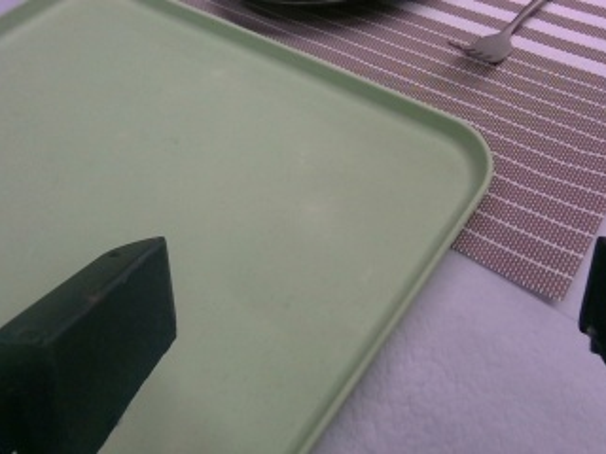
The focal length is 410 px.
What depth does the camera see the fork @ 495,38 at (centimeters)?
25.5
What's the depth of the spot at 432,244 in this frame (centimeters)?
18.9
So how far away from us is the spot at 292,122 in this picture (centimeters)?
24.3
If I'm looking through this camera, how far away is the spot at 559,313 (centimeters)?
16.7
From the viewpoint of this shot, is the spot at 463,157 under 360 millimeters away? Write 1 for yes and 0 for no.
1
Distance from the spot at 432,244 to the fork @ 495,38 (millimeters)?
160
